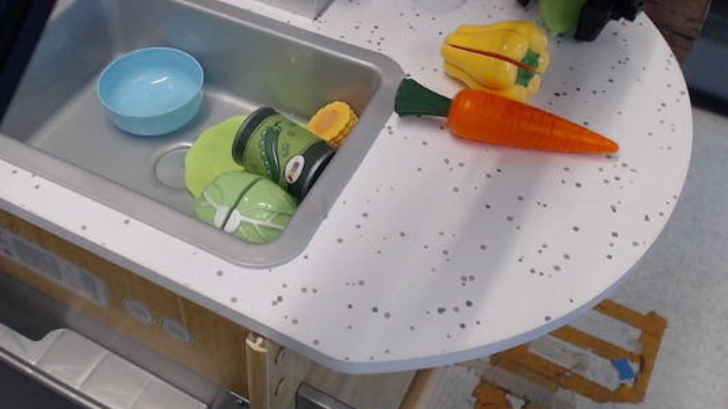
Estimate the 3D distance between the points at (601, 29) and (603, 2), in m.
0.023
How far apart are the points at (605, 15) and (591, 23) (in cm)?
1.6
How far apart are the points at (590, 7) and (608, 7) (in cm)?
1.0
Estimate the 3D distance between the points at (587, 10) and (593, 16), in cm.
0.6
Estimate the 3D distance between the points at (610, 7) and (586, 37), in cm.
4.1
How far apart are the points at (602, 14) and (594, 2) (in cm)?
1.0
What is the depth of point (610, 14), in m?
0.503
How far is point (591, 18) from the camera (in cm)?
50.9
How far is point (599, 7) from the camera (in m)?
0.497
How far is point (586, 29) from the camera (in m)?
0.524
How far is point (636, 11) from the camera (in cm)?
49.4
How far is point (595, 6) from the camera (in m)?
0.498
